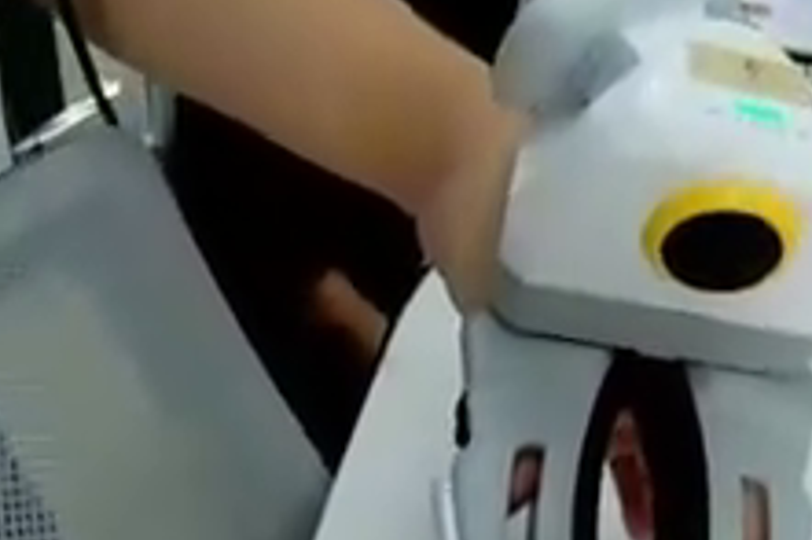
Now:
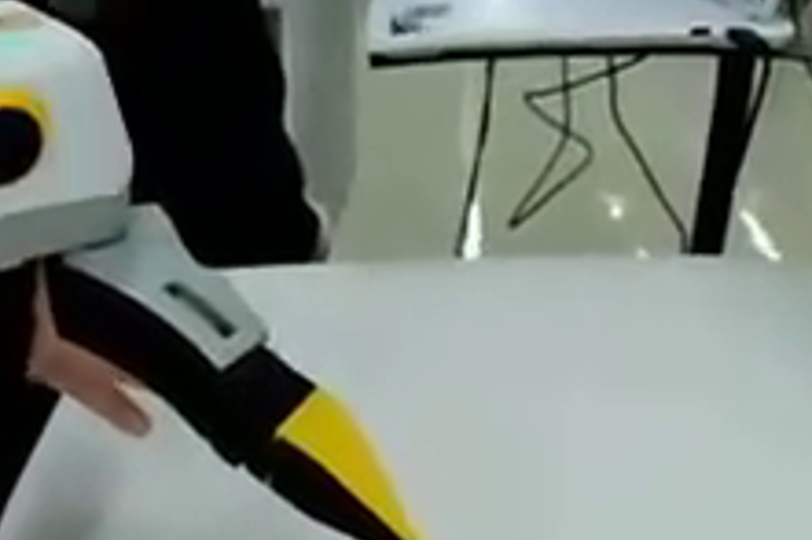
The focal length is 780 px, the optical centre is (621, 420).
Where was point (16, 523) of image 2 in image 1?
[389, 386]
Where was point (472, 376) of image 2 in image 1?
hidden
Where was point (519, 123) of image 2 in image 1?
hidden
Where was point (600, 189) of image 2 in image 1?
hidden
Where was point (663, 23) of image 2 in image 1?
out of view
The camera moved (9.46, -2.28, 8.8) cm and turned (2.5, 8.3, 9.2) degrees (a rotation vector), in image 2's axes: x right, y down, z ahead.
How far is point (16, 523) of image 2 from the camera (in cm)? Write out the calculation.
Match in image 1: (389, 386)
Lens distortion: too large to triangulate
Depth by eye ≈ 25.6 cm
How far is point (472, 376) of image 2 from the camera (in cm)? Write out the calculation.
Match in image 1: hidden, so can't triangulate
Depth by eye ≈ 37.2 cm
